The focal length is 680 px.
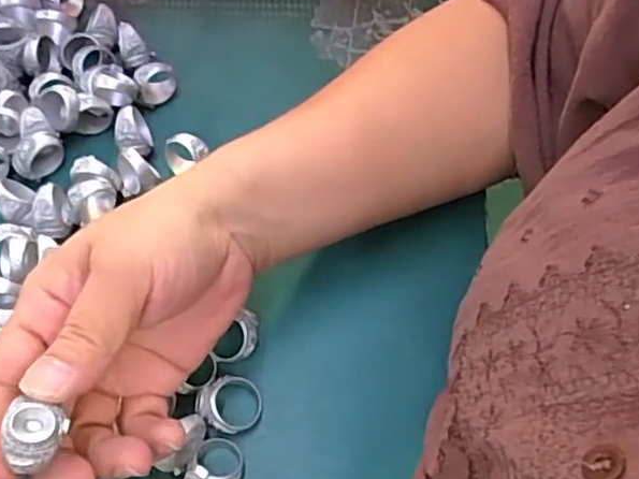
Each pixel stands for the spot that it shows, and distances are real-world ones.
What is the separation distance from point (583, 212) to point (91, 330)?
6.92 inches

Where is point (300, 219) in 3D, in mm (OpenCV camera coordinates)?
(-8, -9, 298)

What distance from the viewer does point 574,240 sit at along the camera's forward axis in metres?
0.232

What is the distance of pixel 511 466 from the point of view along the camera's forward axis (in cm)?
21.7

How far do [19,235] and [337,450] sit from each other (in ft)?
0.618

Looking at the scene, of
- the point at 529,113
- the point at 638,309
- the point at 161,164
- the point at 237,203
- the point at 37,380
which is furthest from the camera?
the point at 161,164

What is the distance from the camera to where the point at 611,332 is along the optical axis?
0.684 ft

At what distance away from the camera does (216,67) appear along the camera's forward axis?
0.426m

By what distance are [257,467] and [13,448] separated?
0.118 metres

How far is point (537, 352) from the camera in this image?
229 millimetres

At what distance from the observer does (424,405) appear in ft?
1.073

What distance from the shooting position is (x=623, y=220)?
0.721 ft

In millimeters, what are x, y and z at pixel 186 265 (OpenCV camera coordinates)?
(-49, 10, 250)

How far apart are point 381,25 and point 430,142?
0.161m

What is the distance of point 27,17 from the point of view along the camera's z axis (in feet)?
1.388

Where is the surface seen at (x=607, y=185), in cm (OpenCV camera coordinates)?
(9.9, -1.9, 23.2)

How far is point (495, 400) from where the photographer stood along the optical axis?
0.238 m

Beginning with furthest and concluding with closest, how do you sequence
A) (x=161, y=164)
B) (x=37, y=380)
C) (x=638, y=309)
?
1. (x=161, y=164)
2. (x=37, y=380)
3. (x=638, y=309)

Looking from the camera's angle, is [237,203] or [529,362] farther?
[237,203]

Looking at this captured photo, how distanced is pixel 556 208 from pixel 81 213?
0.791 ft

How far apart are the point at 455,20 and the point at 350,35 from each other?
11.3 cm

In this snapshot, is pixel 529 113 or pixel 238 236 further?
pixel 529 113

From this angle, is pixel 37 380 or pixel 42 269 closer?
pixel 37 380
